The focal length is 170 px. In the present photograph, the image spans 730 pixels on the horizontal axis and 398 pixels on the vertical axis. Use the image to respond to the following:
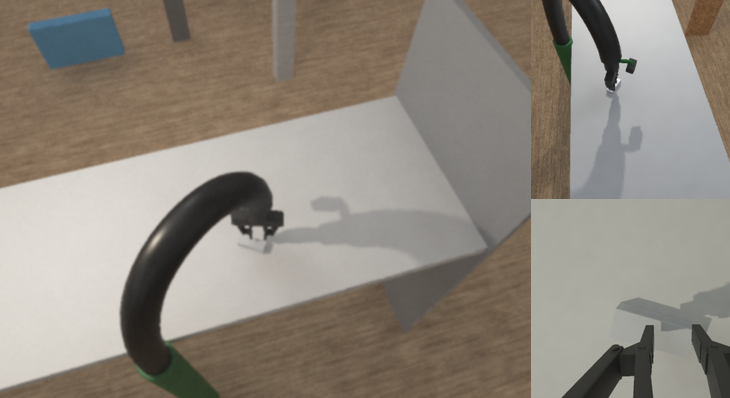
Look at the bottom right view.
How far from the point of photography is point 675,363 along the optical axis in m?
0.176

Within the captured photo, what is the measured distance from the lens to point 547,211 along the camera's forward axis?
15.9cm

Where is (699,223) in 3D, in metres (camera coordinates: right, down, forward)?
(0.057, -0.063, 0.138)

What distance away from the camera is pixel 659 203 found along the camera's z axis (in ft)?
0.460

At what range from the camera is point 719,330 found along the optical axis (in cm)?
15.8

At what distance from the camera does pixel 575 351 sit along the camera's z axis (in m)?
0.191

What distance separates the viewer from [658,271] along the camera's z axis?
6.08 inches

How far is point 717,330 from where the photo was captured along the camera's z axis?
0.159 metres

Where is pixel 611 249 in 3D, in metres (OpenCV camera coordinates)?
(-0.016, -0.043, 0.157)

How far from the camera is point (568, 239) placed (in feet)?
0.529

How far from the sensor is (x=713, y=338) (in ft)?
0.530

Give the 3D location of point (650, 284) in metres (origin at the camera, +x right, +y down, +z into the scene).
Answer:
(0.019, -0.013, 0.159)
